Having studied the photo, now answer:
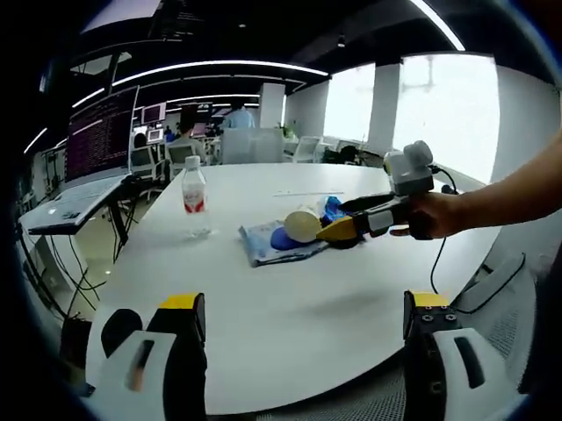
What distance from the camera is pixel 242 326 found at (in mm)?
208

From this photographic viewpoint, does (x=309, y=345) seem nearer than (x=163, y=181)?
Yes

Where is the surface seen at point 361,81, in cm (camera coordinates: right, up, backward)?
(130.1, 281.1, -294.8)

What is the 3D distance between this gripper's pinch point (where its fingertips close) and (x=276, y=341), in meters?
0.13

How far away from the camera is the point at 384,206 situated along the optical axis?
0.23 metres

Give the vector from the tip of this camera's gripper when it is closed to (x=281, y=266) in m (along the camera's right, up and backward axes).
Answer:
(-0.028, -0.039, -0.203)

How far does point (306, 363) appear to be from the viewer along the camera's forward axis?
16.9 cm

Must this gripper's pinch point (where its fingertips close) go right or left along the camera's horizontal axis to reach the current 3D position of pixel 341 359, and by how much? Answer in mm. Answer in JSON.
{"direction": "right", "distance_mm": 55}

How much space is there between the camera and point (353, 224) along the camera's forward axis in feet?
0.77

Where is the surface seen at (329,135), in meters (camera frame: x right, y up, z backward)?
(0.764, 1.988, -4.221)

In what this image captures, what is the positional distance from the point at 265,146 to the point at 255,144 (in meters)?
0.08

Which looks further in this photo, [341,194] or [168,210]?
[341,194]

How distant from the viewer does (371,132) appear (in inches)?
118.07

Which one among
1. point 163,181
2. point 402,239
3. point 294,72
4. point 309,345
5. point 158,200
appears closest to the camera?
point 309,345

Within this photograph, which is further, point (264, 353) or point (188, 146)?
point (188, 146)

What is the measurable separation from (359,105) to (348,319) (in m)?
3.99

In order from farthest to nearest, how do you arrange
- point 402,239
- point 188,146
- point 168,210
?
1. point 188,146
2. point 168,210
3. point 402,239

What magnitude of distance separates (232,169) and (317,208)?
0.72m

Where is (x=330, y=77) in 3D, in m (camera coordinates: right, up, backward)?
(0.816, 3.544, -3.728)

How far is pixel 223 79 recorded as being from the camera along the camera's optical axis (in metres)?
4.00

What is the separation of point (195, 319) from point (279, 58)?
479.5 cm

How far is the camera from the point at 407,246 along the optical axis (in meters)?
0.41

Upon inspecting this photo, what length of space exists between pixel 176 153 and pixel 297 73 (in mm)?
4137

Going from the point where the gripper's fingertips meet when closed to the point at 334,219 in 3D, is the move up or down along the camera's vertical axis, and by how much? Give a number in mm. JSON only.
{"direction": "up", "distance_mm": 44}

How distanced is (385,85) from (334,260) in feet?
11.33

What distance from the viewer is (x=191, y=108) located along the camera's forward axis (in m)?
2.47

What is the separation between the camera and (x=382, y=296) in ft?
0.88
